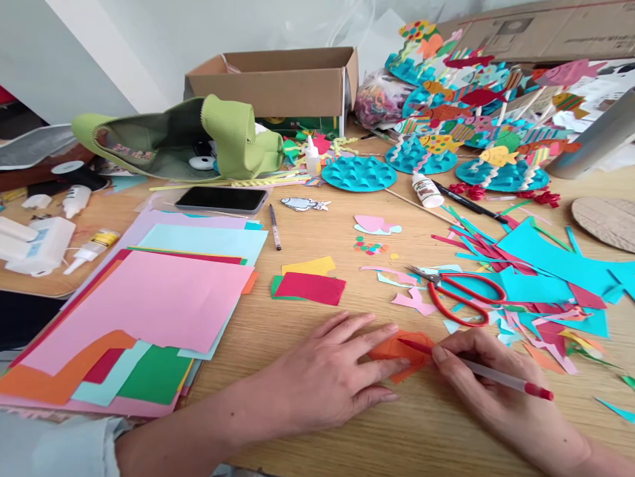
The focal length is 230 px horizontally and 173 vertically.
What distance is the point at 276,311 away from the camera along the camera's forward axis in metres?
0.296

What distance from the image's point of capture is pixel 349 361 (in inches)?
8.15

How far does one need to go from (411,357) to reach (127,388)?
1.005 feet

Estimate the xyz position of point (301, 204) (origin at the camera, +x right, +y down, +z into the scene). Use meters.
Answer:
(-0.030, -0.083, 0.427)

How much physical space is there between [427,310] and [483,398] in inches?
4.60

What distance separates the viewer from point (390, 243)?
1.161 feet

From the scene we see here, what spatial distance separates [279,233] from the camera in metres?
0.384

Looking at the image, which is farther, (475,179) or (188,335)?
(475,179)

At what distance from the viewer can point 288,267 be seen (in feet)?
1.112

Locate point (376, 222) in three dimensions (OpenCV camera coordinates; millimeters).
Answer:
(98, -35, 386)

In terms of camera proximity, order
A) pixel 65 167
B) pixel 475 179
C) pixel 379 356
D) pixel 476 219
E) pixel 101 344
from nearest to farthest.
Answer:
pixel 379 356 → pixel 101 344 → pixel 476 219 → pixel 475 179 → pixel 65 167

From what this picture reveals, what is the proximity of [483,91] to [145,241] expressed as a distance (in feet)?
2.228

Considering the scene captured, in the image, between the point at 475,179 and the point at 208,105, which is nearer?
the point at 208,105

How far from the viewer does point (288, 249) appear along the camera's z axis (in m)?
0.362

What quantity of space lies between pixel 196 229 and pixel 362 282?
0.975 feet

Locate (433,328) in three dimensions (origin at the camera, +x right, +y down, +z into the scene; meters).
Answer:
(0.135, 0.139, 0.269)

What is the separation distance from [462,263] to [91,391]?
48.0cm

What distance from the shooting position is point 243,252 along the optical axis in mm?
352

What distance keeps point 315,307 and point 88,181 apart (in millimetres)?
616

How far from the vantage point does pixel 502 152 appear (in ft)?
1.241

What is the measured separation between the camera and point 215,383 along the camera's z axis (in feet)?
0.814

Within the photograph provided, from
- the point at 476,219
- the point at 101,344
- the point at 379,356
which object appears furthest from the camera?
the point at 476,219

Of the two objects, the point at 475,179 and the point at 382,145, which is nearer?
the point at 475,179
